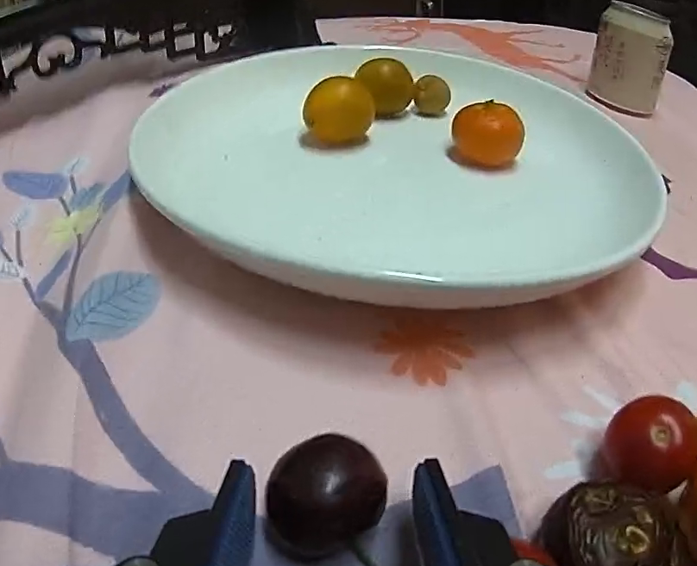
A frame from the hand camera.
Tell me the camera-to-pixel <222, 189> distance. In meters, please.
0.237 m

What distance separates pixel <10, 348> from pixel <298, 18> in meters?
0.317 m

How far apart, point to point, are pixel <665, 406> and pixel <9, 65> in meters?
0.402 m

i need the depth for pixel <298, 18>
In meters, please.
0.370 m

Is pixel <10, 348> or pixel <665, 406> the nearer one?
Pixel <665, 406>

